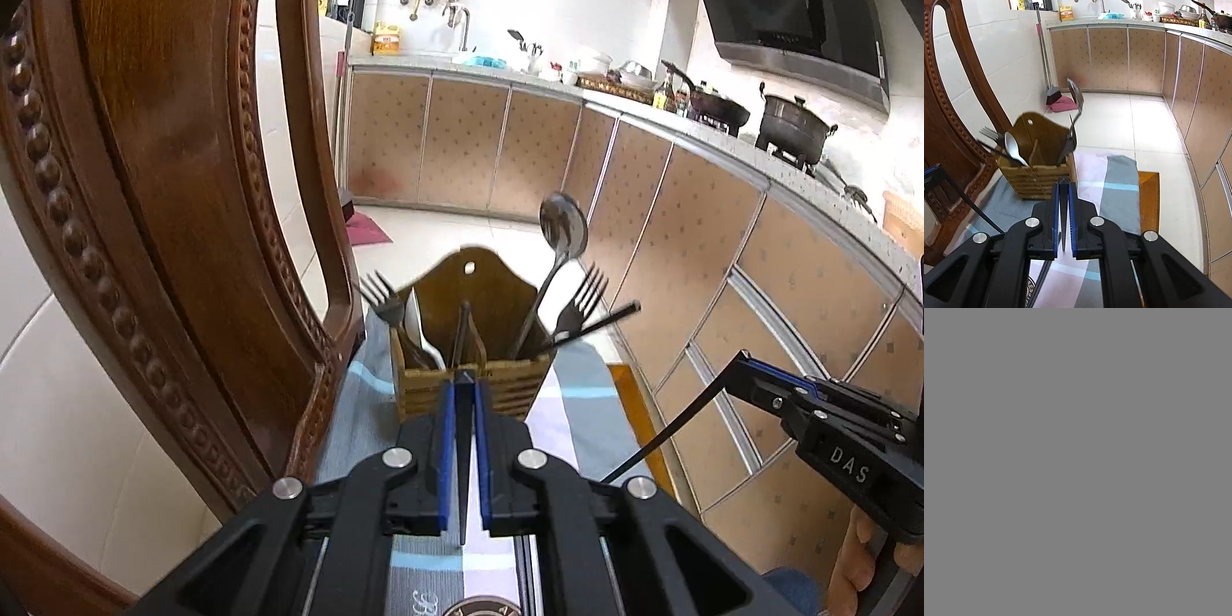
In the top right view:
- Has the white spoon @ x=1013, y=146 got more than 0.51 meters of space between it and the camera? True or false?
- False.
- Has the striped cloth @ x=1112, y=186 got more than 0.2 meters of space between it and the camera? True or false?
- True.
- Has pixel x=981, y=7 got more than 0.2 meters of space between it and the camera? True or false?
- True.
